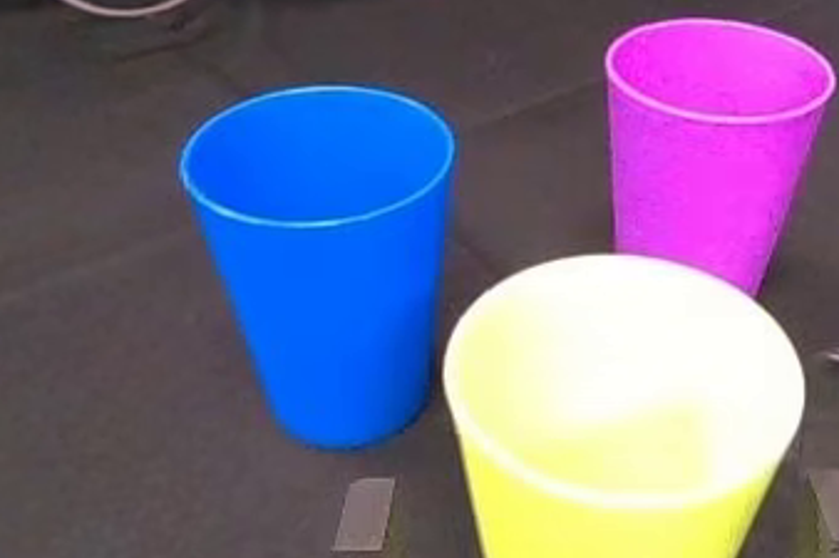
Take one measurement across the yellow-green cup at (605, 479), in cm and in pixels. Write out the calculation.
Physical span ~ 5.6 cm
Edge pixels: (474, 509), (792, 438)
Span in pixels = sqrt((792 - 474)**2 + (509 - 438)**2) = 326 px
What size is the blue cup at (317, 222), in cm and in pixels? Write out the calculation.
Physical span ~ 9.4 cm
Edge pixels: (317, 88), (317, 445)
Span in pixels = 445 - 88 = 357 px
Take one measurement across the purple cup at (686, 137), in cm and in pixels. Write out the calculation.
Physical span ~ 5.6 cm
Edge pixels: (609, 113), (801, 173)
Span in pixels = sqrt((801 - 609)**2 + (173 - 113)**2) = 201 px
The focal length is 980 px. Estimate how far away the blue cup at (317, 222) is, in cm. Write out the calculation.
Distance = focal length * physical span / span in pixels = 980 * 9.4 / 357 = 25.8 cm
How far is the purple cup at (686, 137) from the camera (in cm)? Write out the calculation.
Distance = focal length * physical span / span in pixels = 980 * 5.6 / 201 = 27.3 cm
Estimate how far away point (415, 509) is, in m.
0.248
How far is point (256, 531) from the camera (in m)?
0.241
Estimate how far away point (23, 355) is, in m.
0.288
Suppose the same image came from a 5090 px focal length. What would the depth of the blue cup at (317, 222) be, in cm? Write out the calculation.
Distance = focal length * physical span / span in pixels = 5090 * 9.4 / 357 = 134.0 cm
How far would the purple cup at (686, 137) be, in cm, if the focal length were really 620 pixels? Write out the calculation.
Distance = focal length * physical span / span in pixels = 620 * 5.6 / 201 = 17.3 cm
